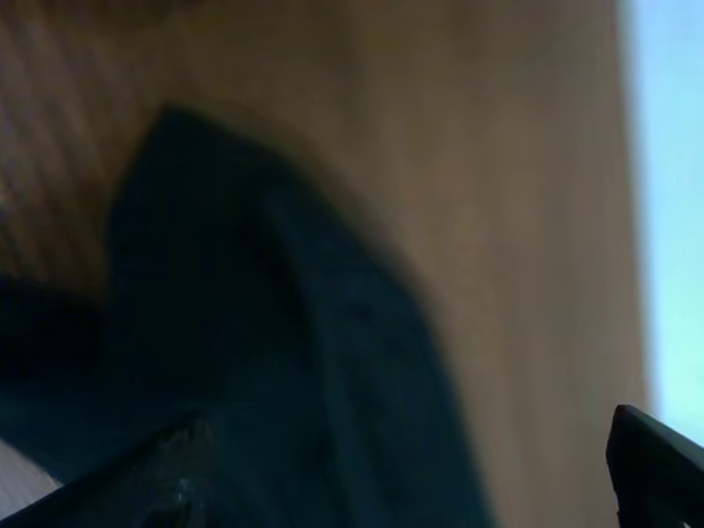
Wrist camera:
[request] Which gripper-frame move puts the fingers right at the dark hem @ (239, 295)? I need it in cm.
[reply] Left by 5.1 centimetres / up by 0.2 centimetres / forward by 5.2 centimetres
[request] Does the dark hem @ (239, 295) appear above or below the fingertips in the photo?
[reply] Above
